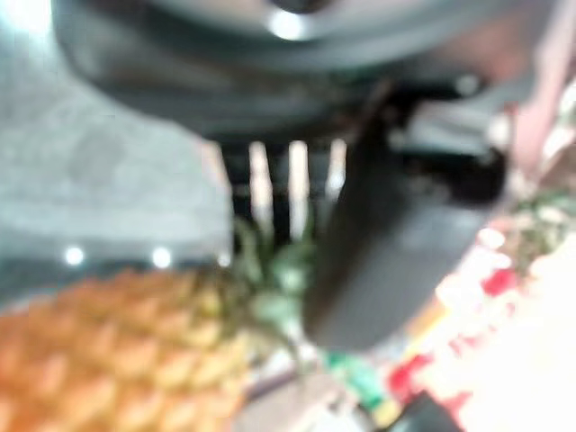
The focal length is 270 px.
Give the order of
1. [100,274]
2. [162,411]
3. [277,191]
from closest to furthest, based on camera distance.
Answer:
[162,411] < [277,191] < [100,274]

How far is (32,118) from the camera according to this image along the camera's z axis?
36.7 cm

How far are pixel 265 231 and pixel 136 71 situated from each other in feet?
0.37

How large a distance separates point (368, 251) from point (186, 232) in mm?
664

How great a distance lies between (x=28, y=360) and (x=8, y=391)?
0.01m

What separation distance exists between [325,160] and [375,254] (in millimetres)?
69

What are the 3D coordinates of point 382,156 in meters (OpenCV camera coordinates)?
(0.017, -0.014, 0.055)

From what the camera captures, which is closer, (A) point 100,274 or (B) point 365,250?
(B) point 365,250

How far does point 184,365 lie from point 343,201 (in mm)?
91

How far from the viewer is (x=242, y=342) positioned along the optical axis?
126 millimetres

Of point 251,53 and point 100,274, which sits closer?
point 251,53

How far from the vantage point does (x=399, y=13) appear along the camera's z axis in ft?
0.12

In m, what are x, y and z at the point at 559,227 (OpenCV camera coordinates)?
(0.993, 0.002, 1.042)

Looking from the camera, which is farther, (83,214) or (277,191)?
(83,214)

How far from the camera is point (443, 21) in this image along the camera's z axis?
3.5 cm

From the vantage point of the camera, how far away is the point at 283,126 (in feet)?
0.21

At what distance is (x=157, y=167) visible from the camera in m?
0.52

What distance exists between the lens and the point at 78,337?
99 mm

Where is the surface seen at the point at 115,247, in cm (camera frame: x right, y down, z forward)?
(-38.5, 4.4, 57.2)

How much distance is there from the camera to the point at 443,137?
0.05 metres

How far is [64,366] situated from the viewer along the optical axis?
0.09 m

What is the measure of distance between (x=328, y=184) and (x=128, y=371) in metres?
0.11

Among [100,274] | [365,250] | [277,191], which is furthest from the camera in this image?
[100,274]
